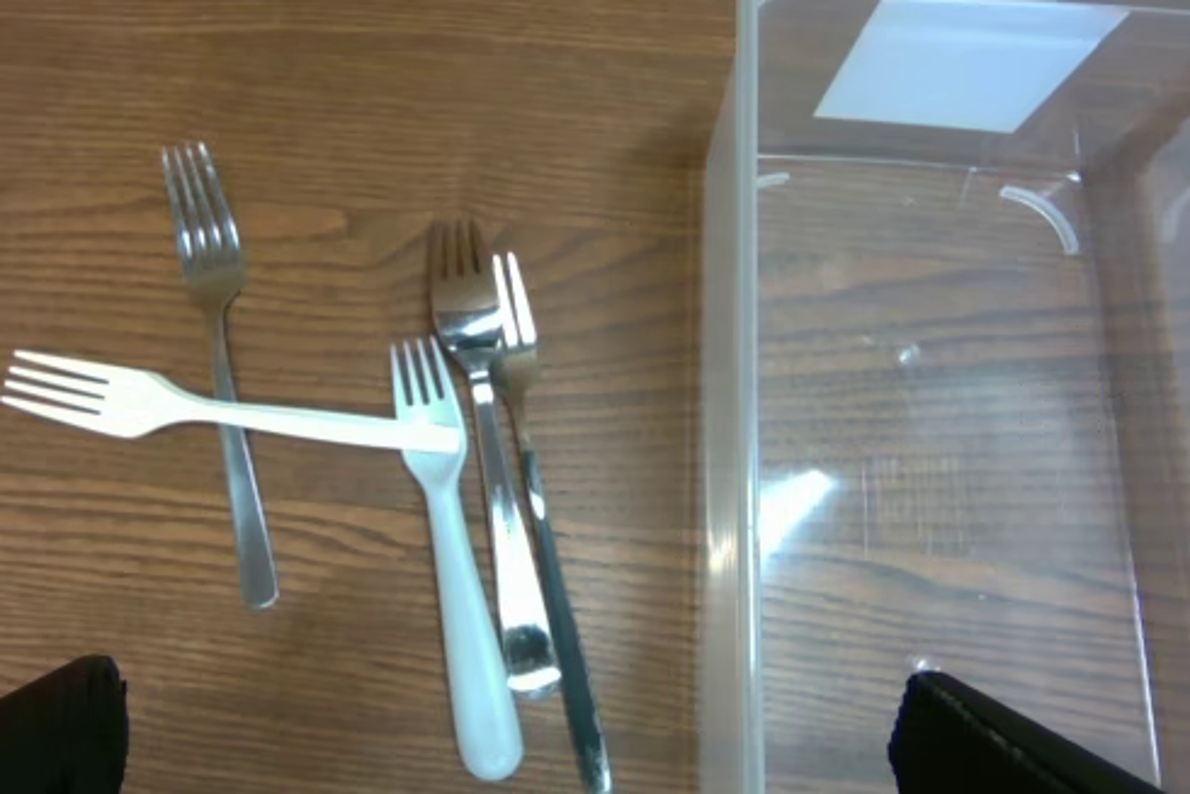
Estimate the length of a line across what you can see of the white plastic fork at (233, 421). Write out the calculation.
Physical span ≈ 15.8 cm
Edge pixels: (6, 382), (393, 449)
Span in the image = √((393 − 6)² + (449 − 382)²) = 393 px
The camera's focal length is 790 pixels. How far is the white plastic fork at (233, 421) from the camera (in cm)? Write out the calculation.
Depth = focal length × physical span ÷ span in the image = 790 × 15.8 ÷ 393 = 31.8 cm
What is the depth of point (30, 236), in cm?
32.7
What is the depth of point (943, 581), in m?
0.293
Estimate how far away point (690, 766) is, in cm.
27.8
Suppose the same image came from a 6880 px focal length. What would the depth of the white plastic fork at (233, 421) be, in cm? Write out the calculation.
Depth = focal length × physical span ÷ span in the image = 6880 × 15.8 ÷ 393 = 276.6 cm
